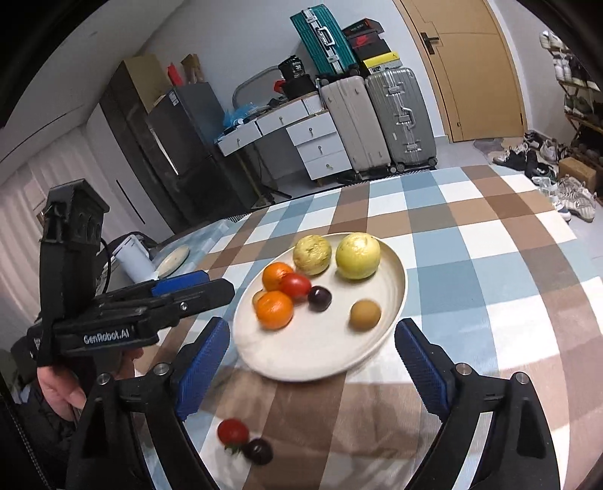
From where the camera sits, does point (267, 144) lie nearer than point (182, 298)?
no
How far does the camera sit from point (173, 182)? Use a full sentence.
The estimated depth of point (173, 182) from the camera is 2.11 m.
Which of point (268, 110) and point (244, 179) is at the greater distance from the camera? Use a full sentence.
For point (268, 110) versus point (244, 179), the deeper object is point (244, 179).
Does point (268, 352) lie beyond 0.3 m of the camera?
no
